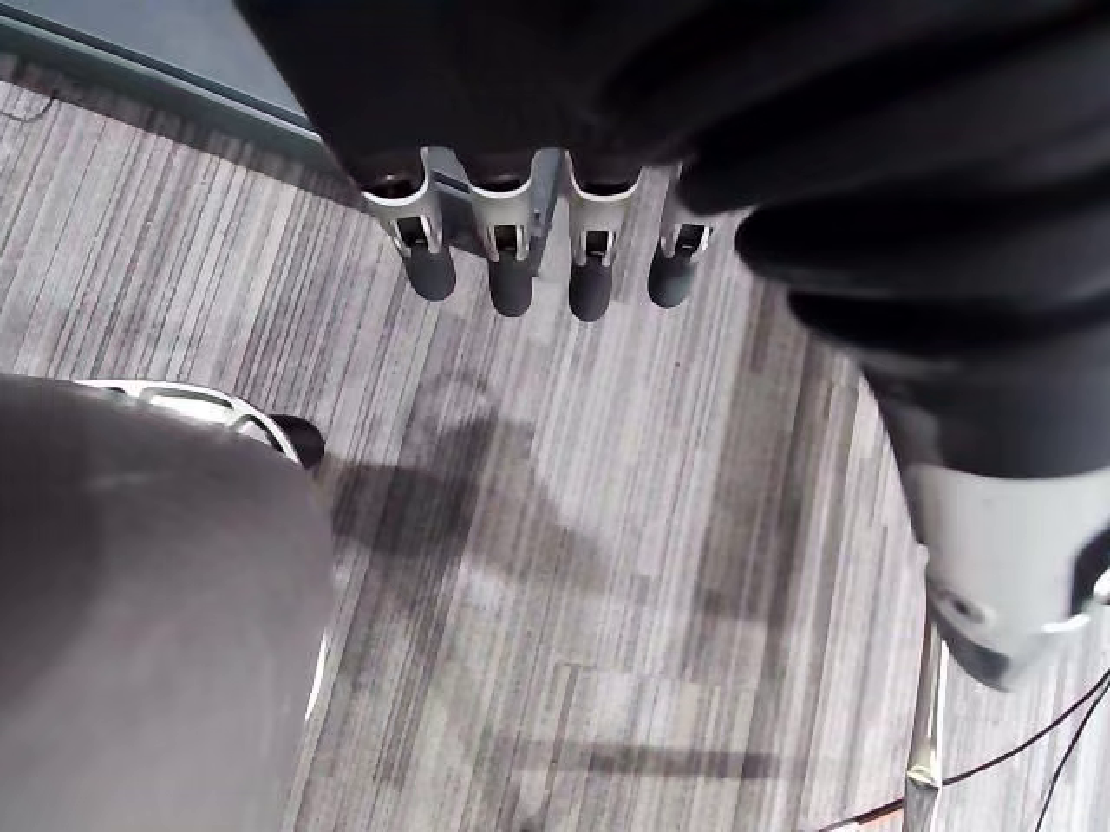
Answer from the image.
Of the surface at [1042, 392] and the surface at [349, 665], the surface at [1042, 392] is higher.
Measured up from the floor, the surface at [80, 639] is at 44.0 cm.
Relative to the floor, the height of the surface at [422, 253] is 47.5 cm.
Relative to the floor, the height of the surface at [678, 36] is 57.4 cm.
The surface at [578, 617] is 0.0 cm above the floor.
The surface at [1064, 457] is 57.3 cm above the floor.
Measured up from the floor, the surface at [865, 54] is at 58.4 cm.
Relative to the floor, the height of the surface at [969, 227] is 58.1 cm.
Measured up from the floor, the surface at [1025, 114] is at 59.0 cm.
